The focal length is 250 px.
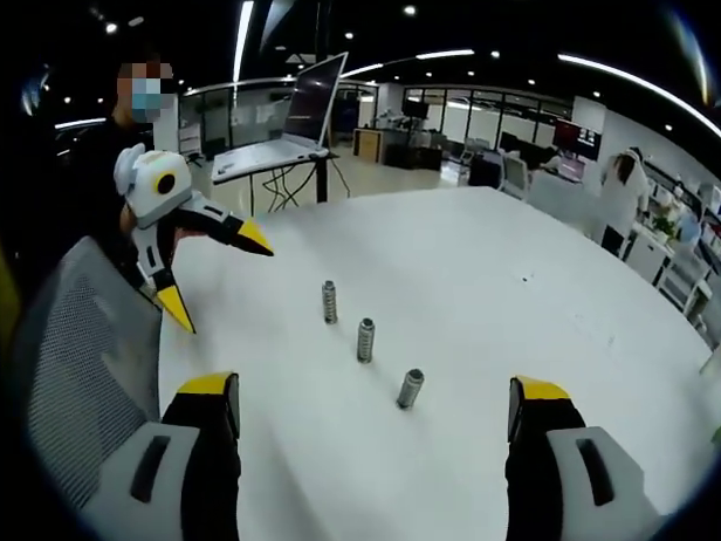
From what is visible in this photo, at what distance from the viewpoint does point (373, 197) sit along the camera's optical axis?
70.9cm

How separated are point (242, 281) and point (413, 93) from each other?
6726mm

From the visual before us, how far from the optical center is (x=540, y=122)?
359.9 cm

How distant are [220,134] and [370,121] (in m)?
3.65

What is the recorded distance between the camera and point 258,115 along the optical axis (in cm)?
461.9

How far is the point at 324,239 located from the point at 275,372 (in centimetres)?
29.9

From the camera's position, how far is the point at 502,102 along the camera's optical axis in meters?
3.94

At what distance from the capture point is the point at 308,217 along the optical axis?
570mm

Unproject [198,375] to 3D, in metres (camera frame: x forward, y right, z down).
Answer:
(0.218, -0.184, 0.117)

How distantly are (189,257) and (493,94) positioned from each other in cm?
629.0

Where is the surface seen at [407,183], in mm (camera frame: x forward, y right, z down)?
(3674, 736, -1369)

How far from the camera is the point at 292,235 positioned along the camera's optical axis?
1.609ft

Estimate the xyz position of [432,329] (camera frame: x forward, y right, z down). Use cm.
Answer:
(29.7, 9.0, 7.4)

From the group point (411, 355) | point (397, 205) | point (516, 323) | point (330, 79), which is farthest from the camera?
point (397, 205)

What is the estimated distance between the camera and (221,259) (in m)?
0.41

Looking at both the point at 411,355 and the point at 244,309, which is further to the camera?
the point at 244,309

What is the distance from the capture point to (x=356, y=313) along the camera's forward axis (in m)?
0.32

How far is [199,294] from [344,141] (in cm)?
606.0

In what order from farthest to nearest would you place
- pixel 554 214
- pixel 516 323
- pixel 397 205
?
pixel 554 214 > pixel 397 205 > pixel 516 323

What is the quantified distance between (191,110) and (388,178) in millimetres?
5108

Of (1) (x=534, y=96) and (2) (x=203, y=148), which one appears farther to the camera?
(2) (x=203, y=148)

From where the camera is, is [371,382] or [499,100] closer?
[371,382]

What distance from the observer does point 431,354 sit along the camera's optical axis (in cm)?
26.6
